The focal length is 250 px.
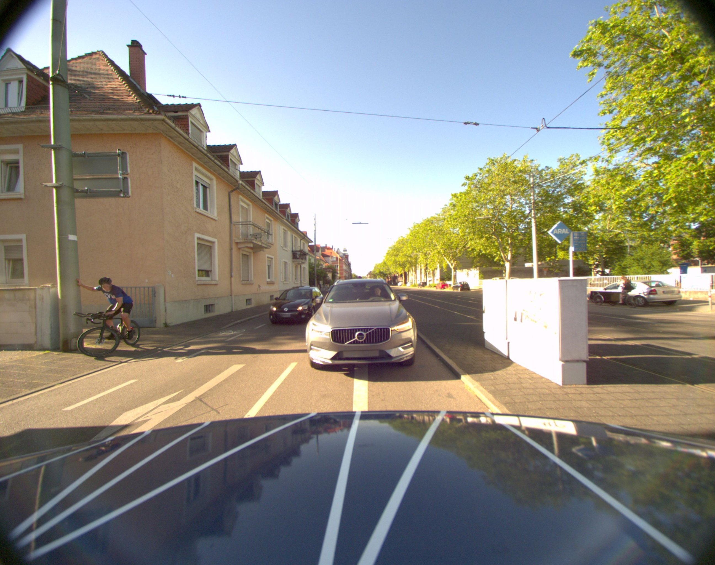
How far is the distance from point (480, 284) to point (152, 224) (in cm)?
4240

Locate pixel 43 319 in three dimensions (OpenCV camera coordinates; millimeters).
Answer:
(-7267, 789, 5782)

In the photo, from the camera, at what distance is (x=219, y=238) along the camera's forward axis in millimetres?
12966

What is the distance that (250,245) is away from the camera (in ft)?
48.6

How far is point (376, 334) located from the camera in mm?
3806

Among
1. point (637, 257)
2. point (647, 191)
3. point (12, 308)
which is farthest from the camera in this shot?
point (637, 257)

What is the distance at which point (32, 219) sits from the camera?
920 centimetres

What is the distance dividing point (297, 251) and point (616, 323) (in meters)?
24.2

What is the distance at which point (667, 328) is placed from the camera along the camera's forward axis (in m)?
7.29

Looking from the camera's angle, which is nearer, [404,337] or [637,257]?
[404,337]

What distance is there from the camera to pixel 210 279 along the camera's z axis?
12.5 m

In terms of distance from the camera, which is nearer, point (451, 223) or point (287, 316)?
point (287, 316)

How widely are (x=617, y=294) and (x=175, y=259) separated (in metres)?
21.6

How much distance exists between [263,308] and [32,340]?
10.8 m

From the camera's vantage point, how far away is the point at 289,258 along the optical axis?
83.3 ft

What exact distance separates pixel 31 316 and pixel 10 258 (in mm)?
6944

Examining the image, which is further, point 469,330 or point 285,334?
point 285,334

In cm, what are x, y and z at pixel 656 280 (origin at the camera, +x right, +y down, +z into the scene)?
(1963, -31, 1657)

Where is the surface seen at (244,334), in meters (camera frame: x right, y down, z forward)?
(-4.08, 1.74, 8.93)

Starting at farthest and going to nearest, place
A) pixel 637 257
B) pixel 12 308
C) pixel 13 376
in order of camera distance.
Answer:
pixel 637 257 → pixel 12 308 → pixel 13 376

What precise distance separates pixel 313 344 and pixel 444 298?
18533 mm

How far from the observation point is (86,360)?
18.3 feet

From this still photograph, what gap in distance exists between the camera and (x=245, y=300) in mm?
15662
